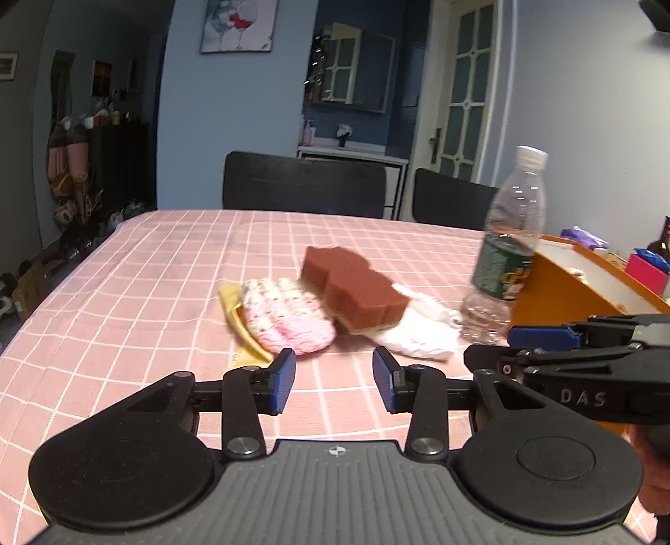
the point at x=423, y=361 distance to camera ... 301 mm
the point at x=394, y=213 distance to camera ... 2304 mm
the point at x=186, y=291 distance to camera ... 358 mm
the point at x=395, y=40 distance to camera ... 1983 mm
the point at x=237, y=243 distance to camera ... 511 mm
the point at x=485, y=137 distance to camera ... 1252 mm
